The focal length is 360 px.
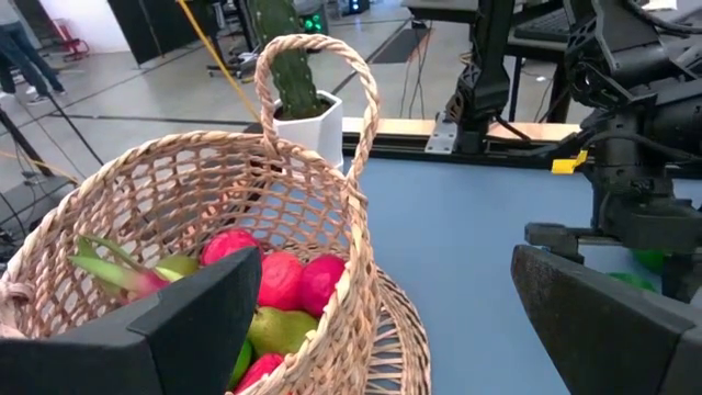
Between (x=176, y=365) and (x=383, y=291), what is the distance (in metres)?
0.392

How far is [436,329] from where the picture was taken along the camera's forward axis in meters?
0.400

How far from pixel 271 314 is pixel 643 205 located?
1.133 feet

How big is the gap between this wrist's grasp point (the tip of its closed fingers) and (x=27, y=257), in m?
0.283

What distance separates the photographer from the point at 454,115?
63.6 centimetres

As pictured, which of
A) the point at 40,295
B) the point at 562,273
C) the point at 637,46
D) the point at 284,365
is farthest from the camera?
the point at 637,46

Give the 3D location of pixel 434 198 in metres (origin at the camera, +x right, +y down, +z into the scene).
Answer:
(0.135, -0.005, 0.593)

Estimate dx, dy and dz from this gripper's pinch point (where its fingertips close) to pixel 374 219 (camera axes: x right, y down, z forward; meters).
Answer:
(0.023, 0.012, 0.461)

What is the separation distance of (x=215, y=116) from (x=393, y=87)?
1.643m

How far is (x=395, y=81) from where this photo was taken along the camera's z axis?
338.6 centimetres

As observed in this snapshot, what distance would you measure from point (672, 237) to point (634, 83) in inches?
5.48

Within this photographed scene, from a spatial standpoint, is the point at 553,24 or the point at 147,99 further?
the point at 147,99

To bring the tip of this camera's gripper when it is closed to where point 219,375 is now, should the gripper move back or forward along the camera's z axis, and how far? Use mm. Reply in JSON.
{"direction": "back", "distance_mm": 28}

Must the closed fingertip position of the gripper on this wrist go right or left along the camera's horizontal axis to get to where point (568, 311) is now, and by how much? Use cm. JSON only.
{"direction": "right", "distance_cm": 4.0}

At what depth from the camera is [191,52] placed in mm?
5143

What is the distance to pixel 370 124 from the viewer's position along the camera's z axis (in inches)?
11.37

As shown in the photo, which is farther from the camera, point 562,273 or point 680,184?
point 680,184

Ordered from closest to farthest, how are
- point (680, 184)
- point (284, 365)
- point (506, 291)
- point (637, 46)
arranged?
point (284, 365) → point (637, 46) → point (506, 291) → point (680, 184)

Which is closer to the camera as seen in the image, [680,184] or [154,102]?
[680,184]

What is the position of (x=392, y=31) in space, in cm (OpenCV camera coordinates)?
(49.2, -218.3, 455.1)

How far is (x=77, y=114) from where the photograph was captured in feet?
12.294

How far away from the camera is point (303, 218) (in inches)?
17.56

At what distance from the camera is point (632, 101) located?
0.303 m

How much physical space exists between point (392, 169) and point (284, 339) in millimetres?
424

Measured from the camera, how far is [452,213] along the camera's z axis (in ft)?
1.825

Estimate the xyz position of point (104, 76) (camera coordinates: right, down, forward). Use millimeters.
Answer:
(-3245, -1623, 4571)

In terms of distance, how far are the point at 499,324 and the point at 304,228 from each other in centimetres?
26.1
